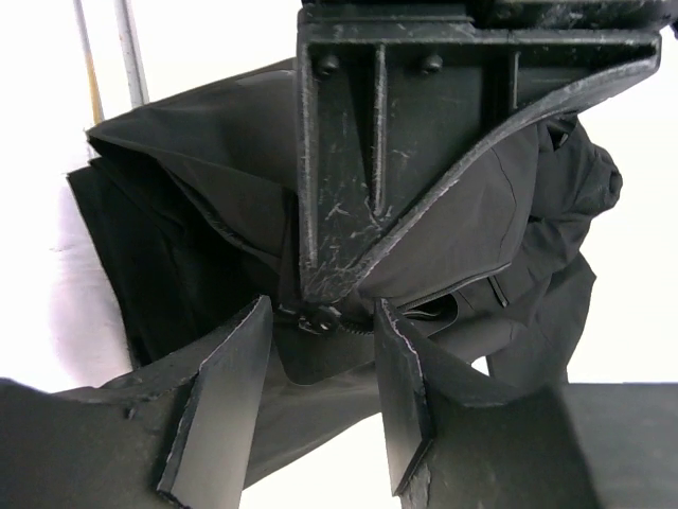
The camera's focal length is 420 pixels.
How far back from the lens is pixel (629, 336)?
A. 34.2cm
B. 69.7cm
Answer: B.
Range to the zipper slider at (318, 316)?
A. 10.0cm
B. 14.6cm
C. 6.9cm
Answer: B.
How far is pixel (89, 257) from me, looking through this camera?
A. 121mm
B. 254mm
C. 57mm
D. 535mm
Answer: B.
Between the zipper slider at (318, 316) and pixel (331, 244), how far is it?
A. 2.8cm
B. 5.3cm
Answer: A.
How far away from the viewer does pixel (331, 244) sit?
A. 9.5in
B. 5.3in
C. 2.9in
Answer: B.
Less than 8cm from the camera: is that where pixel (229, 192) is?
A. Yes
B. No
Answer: B.
